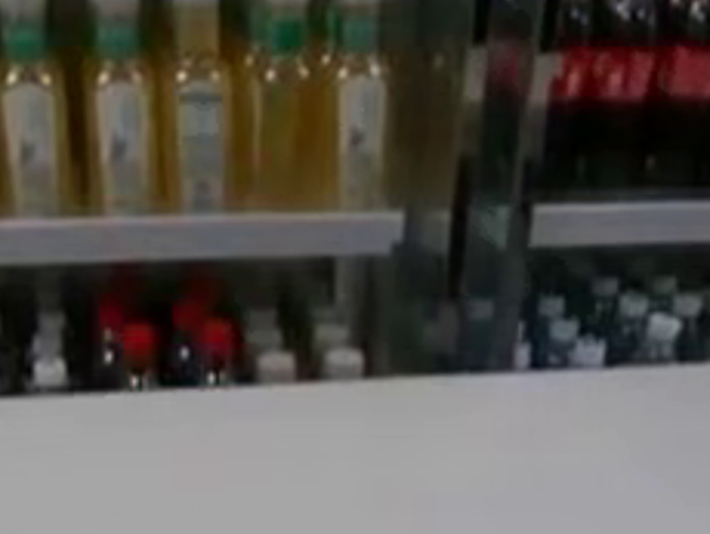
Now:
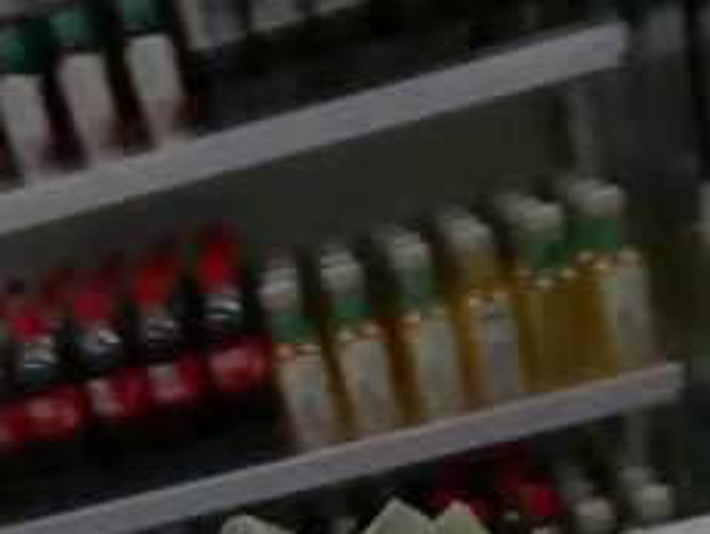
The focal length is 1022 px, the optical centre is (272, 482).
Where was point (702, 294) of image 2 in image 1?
[446, 132]
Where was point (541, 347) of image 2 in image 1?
[255, 153]
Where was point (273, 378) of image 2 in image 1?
out of view
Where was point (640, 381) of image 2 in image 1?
[357, 223]
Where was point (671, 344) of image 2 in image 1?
[398, 188]
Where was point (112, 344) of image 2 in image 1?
out of view
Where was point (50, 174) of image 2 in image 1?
out of view
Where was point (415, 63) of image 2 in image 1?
out of view
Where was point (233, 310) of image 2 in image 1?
out of view
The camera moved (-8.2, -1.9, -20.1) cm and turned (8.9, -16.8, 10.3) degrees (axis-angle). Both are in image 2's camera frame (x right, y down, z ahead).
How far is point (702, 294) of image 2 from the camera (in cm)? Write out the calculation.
Match in image 1: (446, 132)
Lens distortion: small
With the camera's turn undone = (446, 132) rotated by (-8.9, 16.8, -10.3) degrees = (706, 225)
Shift in y = 225 − 294 = -69 px
Pixels from centre = 225 − 482 = -257 px
Depth = (focal length × move down − pixels from centre × move ahead) / shift = (1022 × (-1.9) − (-257) × (-20.1)) / (-69) = (-1941.8 − 5165.7) / (-69) = -7107.5 / (-69) = 103.0 cm
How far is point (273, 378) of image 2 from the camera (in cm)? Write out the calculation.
Match in image 1: out of view, so can't triangulate
Depth ≈ 114.9 cm
